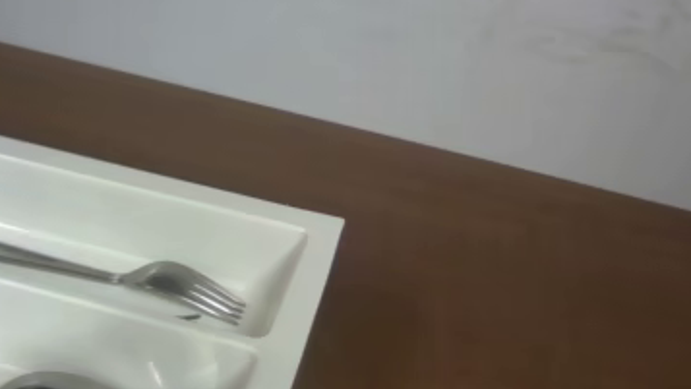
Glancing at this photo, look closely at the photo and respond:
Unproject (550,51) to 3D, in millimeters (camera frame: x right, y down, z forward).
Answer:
(182, -127, 565)

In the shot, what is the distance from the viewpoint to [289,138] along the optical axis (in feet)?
1.903

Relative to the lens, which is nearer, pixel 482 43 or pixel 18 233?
pixel 18 233

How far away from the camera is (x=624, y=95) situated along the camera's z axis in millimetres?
569

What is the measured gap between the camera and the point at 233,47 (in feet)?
2.024

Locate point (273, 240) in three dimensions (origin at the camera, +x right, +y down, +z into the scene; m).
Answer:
(-0.042, 0.028, 0.369)

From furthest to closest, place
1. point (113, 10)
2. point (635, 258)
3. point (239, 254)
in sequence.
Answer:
point (113, 10) → point (635, 258) → point (239, 254)

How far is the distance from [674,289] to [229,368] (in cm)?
35.9

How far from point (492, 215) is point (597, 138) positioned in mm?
149

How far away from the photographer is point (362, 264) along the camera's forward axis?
0.431 meters

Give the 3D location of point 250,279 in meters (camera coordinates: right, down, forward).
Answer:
(-0.058, 0.052, 0.379)

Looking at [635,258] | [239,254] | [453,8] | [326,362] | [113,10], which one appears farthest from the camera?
[113,10]

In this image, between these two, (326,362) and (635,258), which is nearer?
(326,362)

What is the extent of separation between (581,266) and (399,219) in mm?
143

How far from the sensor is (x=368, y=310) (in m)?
0.388

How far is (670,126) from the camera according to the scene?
57.4 cm

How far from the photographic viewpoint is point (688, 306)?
1.498ft

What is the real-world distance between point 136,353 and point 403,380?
5.62 inches

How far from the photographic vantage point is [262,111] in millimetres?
622

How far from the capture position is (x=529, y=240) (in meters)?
0.499

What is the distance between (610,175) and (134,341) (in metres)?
0.480

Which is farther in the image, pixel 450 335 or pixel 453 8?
pixel 453 8

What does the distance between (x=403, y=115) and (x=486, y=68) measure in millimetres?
89
